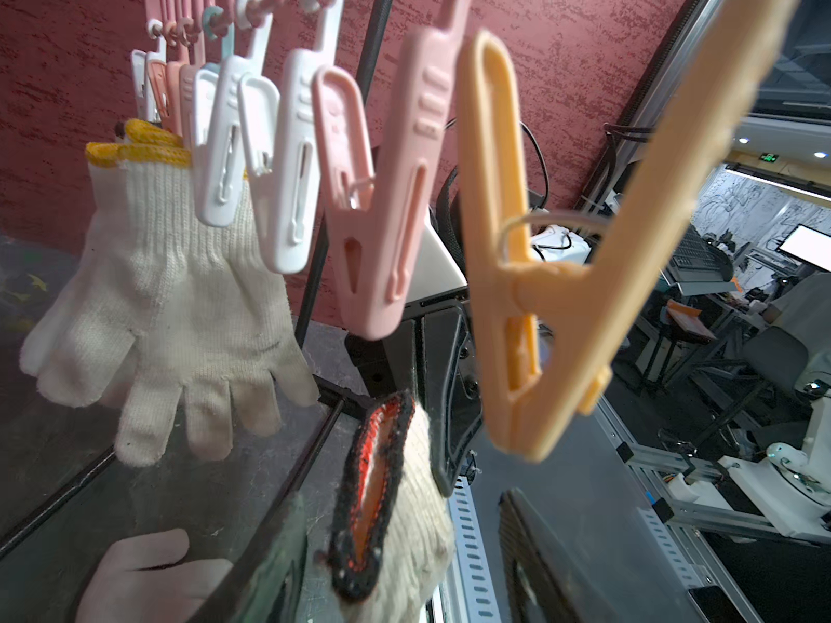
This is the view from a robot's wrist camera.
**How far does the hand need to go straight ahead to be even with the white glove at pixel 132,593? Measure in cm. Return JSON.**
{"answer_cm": 9.5}

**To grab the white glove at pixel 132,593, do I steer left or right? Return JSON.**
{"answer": "left"}

